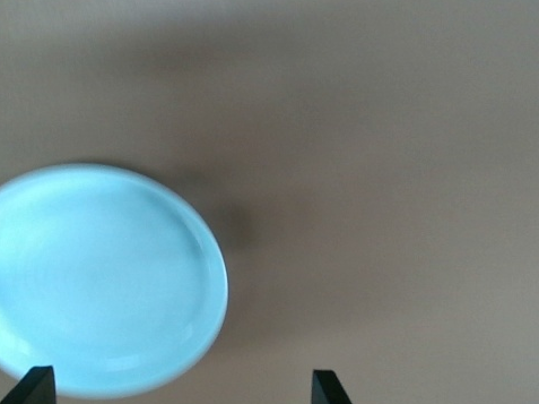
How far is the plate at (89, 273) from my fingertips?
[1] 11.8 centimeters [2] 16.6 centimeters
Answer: 2
